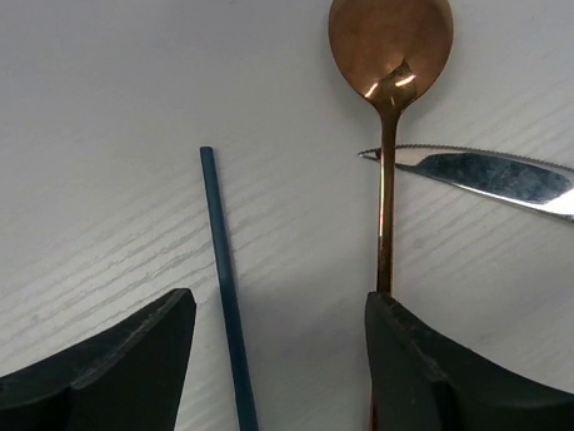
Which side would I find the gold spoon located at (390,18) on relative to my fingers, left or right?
right
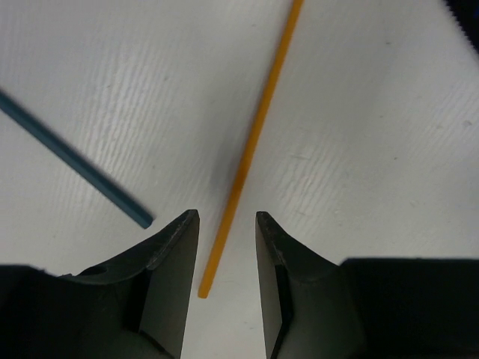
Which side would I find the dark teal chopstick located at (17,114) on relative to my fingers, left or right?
left
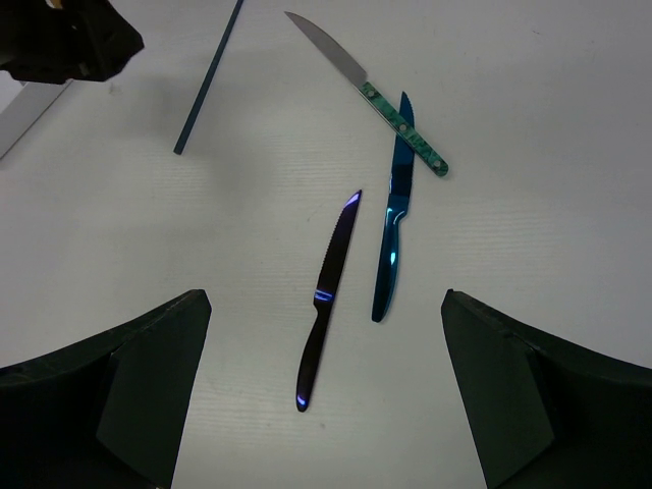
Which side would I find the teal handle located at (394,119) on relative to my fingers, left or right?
right
